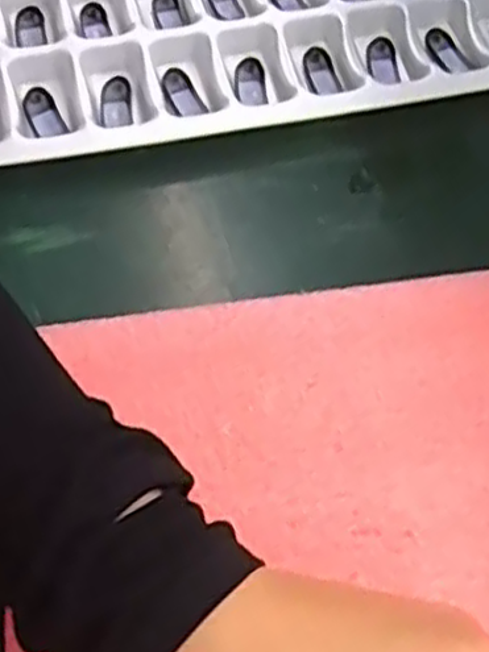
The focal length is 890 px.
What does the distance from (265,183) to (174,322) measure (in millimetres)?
81

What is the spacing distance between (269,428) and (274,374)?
0.064ft

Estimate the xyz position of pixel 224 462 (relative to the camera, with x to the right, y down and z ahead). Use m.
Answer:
(-0.007, 0.044, 0.293)

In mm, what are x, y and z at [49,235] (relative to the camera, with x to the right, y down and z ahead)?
(-78, -37, 353)

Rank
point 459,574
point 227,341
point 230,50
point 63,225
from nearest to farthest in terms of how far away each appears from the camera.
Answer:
point 459,574 < point 227,341 < point 63,225 < point 230,50

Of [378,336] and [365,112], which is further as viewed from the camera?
[365,112]

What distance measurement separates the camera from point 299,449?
0.297 m

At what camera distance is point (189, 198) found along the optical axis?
35.7cm

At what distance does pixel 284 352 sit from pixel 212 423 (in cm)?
3.7

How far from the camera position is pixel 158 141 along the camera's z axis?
364 mm

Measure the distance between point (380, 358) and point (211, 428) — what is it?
64mm

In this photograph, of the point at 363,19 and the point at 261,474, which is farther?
the point at 363,19

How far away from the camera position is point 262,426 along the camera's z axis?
0.986 ft

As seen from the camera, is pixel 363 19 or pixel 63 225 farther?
pixel 363 19

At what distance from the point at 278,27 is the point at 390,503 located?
21.9cm

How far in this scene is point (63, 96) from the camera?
392mm

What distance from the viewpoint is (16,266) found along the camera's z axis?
350mm

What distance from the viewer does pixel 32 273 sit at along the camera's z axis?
35.0 cm

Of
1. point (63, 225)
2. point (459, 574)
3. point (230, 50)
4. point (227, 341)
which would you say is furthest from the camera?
point (230, 50)

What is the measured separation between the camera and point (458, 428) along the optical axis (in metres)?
0.301

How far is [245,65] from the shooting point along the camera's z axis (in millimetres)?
393

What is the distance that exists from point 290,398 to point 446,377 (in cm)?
5.4

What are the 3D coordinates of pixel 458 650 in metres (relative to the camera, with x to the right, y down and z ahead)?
(0.047, 0.071, 0.208)
